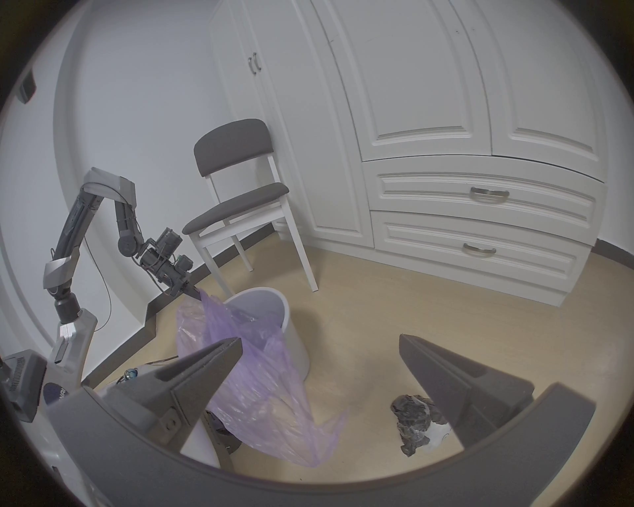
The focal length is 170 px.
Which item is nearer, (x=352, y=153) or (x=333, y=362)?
(x=333, y=362)

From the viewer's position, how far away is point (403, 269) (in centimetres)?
68.8

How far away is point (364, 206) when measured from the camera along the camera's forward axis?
2.115ft

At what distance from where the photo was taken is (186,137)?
0.800 m

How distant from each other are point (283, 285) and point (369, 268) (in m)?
0.414

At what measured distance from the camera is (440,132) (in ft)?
1.083

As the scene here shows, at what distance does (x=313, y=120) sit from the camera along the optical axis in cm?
55.4

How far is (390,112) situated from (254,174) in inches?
35.66

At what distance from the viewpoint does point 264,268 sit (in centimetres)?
101.0

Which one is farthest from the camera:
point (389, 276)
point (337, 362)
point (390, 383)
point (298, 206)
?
point (298, 206)

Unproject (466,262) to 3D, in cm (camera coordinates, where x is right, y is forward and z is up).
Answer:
(50.8, 46.9, -3.1)

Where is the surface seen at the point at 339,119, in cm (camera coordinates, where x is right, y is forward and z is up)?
(7.9, 49.3, 46.2)

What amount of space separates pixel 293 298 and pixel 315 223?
40.8 cm

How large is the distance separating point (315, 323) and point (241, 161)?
0.799 meters

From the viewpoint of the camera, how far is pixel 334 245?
92.4cm

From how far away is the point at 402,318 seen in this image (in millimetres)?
504

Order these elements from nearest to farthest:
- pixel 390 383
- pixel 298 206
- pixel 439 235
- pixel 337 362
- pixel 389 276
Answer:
1. pixel 390 383
2. pixel 337 362
3. pixel 439 235
4. pixel 389 276
5. pixel 298 206

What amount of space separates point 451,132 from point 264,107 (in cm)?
79.5

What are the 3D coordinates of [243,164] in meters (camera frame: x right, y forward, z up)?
(-0.517, 1.067, 0.630)

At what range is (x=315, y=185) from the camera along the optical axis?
74.8 centimetres

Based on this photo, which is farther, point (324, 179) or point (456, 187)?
point (324, 179)

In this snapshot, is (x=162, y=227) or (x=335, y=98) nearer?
(x=335, y=98)

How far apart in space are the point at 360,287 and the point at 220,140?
3.032ft
